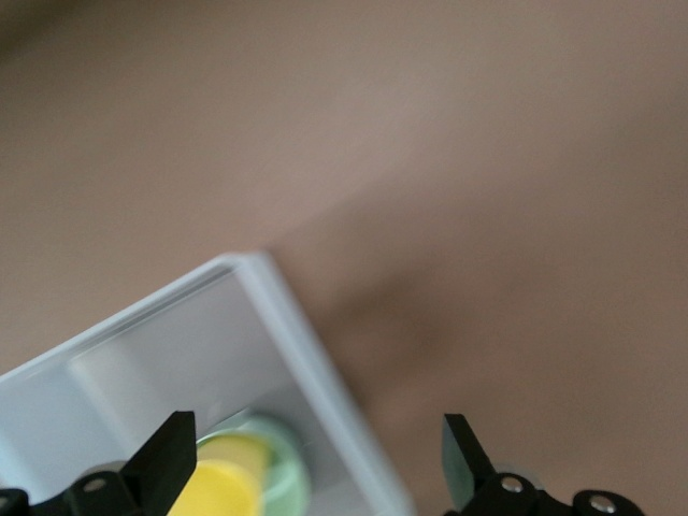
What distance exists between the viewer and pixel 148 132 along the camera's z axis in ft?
1.199

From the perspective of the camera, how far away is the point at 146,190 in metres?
0.375

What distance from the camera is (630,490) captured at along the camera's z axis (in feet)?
1.368

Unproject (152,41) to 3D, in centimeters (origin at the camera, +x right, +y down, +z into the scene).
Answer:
(-16.7, -18.9, 35.2)

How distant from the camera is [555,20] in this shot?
0.345 metres

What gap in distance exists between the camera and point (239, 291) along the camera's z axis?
38.7 cm

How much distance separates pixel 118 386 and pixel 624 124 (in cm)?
52.6

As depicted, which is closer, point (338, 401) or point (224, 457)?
point (224, 457)

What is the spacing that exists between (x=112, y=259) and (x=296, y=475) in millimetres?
265

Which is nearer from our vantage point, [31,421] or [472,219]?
[472,219]

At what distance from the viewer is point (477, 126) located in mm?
361

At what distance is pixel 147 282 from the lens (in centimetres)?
39.0

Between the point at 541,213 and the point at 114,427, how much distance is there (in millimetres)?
460

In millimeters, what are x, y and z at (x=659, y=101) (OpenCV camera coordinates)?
(268, -138, 355)

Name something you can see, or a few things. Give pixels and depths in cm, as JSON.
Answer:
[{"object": "cup", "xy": [224, 484], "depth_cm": 27.7}]

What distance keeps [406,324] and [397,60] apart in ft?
0.767

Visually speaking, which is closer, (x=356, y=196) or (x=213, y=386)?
(x=356, y=196)

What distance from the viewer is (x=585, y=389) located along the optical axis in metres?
0.400
